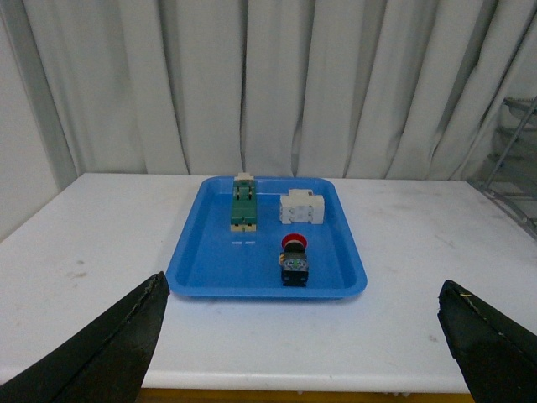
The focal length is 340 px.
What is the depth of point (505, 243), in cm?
55.9
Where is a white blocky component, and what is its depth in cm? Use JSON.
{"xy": [300, 206], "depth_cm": 57.4}
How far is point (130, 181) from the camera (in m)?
0.718
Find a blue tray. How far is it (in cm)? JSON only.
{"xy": [219, 262], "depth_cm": 50.0}
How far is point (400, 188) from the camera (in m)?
0.716
